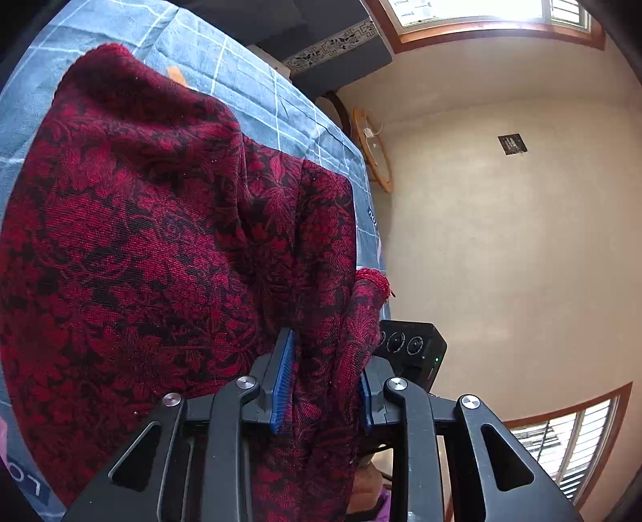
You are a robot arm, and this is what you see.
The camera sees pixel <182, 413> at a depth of 2.3in.
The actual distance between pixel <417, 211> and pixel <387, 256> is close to 14.6in.
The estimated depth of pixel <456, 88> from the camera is 45.3in.
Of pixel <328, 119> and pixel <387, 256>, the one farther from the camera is pixel <387, 256>.
